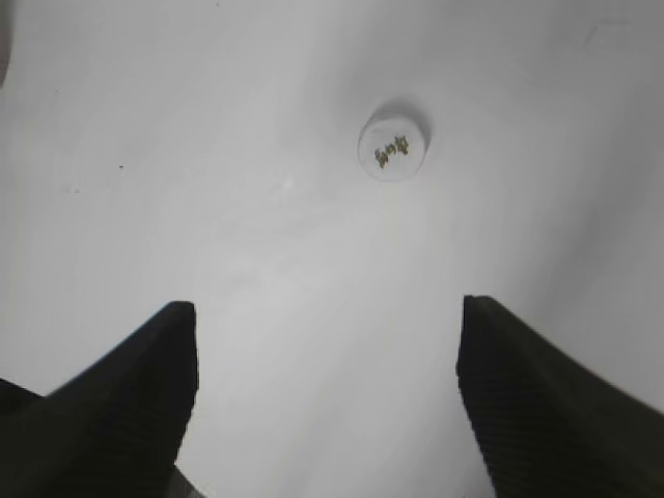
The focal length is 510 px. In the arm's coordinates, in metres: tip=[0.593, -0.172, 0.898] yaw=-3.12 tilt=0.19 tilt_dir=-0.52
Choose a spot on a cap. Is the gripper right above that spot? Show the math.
Cap: at (392, 151)
Spot straight below the gripper: (367, 199)
Gap right in the picture ≈ 0.011 m
Gap up in the picture ≈ 0.025 m
Picture right, in the arm's axes = (cos(yaw), sin(yaw)) = (cos(-3.12), sin(-3.12)) = (-1.000, -0.022)
Picture up, in the arm's axes = (-sin(yaw), cos(yaw)) = (0.022, -1.000)
Move = gap right × picture right + gap up × picture up = 0.011 × (-1.000, -0.022) + 0.025 × (0.022, -1.000) = (-0.010, -0.025) m
Goal = tip + move = (0.593, -0.172) + (-0.010, -0.025) = (0.583, -0.197) m
Length of the move = √((-0.010)² + (-0.025)²) = 0.027 m
Lined up (within 0.02 m)? 0.027 ≥ 0.02, so no
